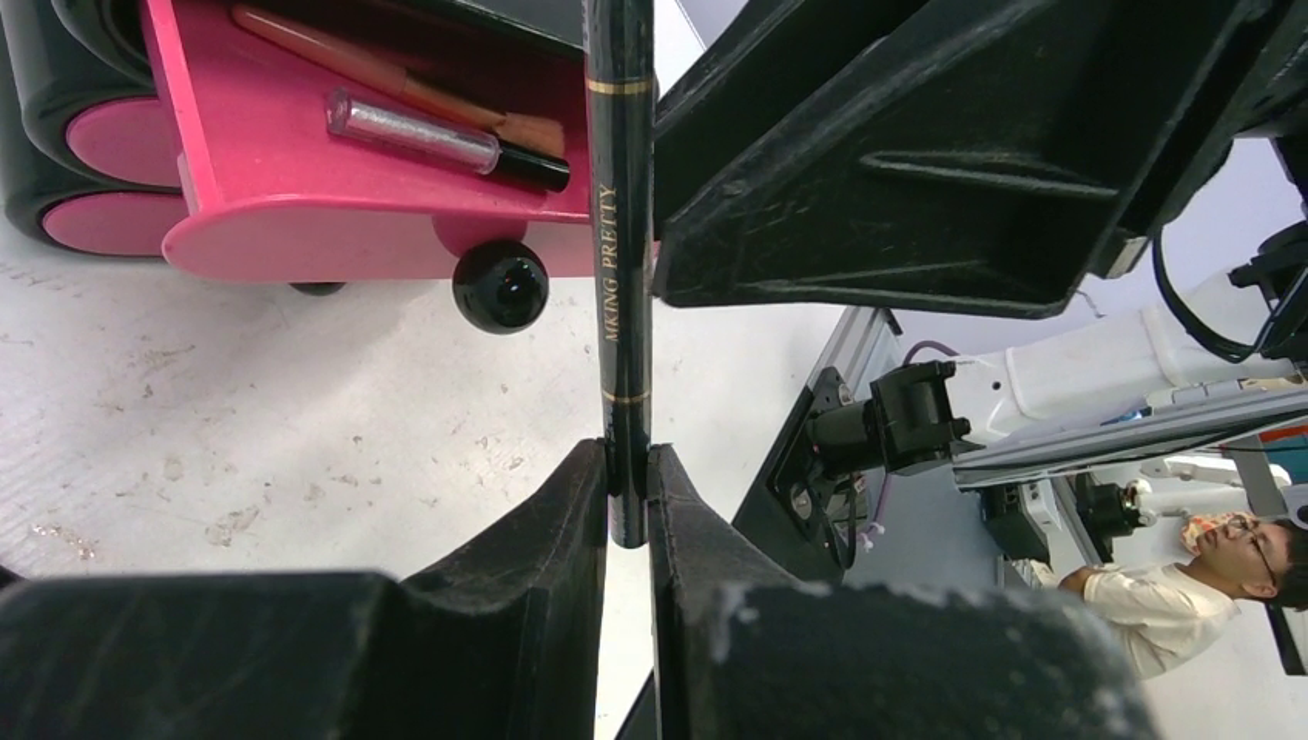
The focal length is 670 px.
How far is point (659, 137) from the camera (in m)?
0.115
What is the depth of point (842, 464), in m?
0.602
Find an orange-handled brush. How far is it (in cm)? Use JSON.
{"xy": [369, 62], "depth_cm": 21.3}
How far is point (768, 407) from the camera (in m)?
0.597
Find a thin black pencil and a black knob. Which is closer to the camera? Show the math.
Thin black pencil: at (622, 230), depth ≈ 10.6 cm
Black knob: at (500, 285), depth ≈ 20.6 cm
Comparison: 10.6 < 20.6
Closer: thin black pencil
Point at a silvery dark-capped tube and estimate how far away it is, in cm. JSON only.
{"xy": [431, 136], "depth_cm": 22.3}
